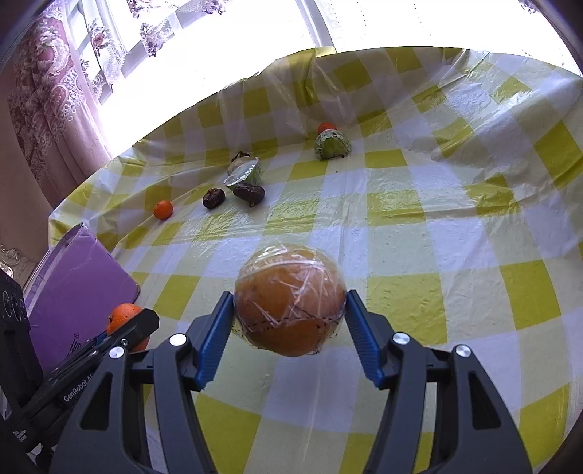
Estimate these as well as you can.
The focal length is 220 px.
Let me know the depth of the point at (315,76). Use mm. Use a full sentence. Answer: Looking through the camera, the point at (315,76) is about 343 mm away.
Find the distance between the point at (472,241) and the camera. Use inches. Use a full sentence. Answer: Measured from the camera, the point at (472,241) is 5.7 in away.
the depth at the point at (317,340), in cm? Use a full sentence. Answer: Looking through the camera, the point at (317,340) is about 9.9 cm away.
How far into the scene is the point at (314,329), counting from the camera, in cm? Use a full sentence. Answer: The estimated depth of the point at (314,329) from the camera is 9.6 cm.
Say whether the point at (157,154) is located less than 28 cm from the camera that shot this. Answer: no
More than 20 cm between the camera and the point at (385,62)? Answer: yes
